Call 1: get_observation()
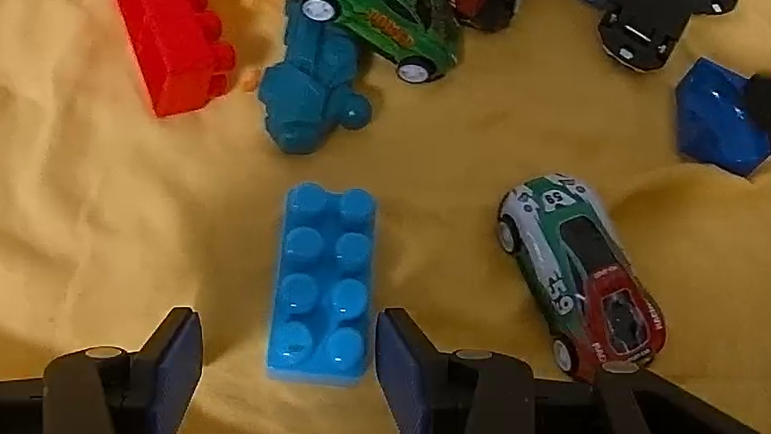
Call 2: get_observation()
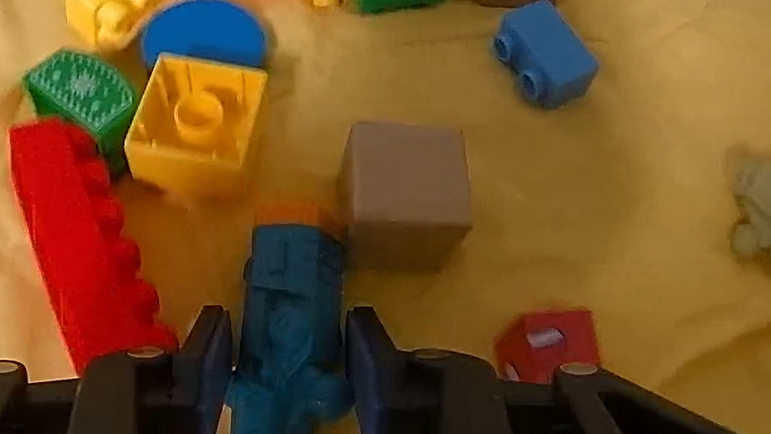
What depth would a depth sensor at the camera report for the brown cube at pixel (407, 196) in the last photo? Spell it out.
sixteen centimetres
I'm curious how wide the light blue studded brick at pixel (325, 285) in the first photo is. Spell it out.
two centimetres
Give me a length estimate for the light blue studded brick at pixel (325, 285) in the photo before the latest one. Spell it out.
five centimetres
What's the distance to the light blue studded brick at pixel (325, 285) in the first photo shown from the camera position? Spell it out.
sixteen centimetres
